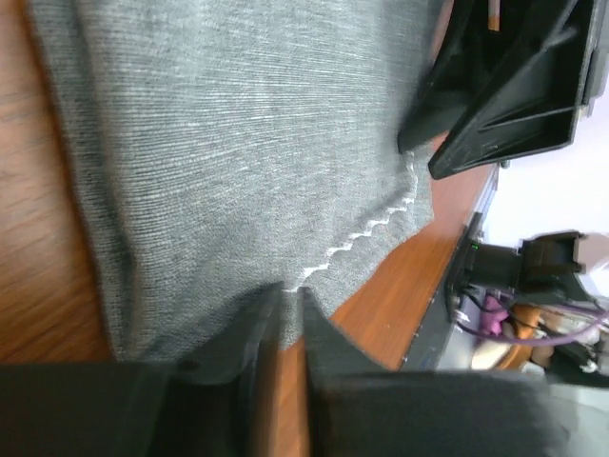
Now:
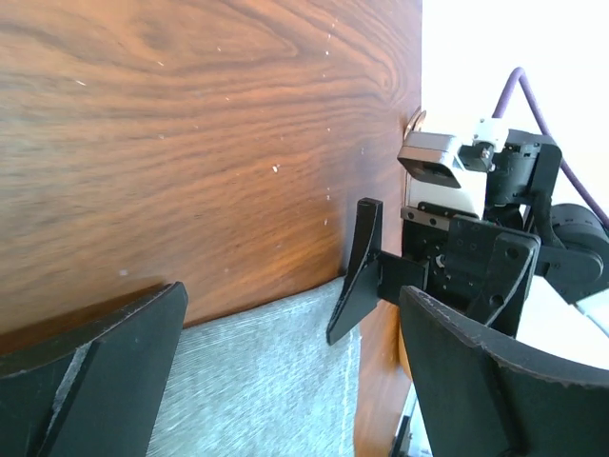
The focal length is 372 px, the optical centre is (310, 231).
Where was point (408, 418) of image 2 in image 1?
[479, 214]
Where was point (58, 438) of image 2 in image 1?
on the gripper
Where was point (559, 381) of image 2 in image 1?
on the gripper
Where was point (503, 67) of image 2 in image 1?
out of view
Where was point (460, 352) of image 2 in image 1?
on the gripper
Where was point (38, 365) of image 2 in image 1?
on the gripper
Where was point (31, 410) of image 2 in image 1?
on the gripper
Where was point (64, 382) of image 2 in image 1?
on the gripper
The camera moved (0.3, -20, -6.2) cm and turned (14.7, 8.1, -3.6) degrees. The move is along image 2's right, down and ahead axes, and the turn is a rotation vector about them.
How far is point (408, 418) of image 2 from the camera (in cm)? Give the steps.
Match in image 1: (479, 214)
Lens distortion: small
With the camera's turn undone = (479, 214) rotated by (-14.7, -8.1, 3.6) degrees = (420, 318)
Shift in y = 318 - 418 = -100 px
Pixels from centre = 318 - 231 = 87 px
Depth = (focal length * move down - pixels from centre * move ahead) / shift = (372 * (-20) - 87 * (-6.2)) / (-100) = (-7440 - (-539.4)) / (-100) = -6900.6 / (-100) = 69.0 cm
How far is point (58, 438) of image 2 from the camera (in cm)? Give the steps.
Match in image 1: it moves with the camera, so can't triangulate
Estimated depth ~ 7.4 cm
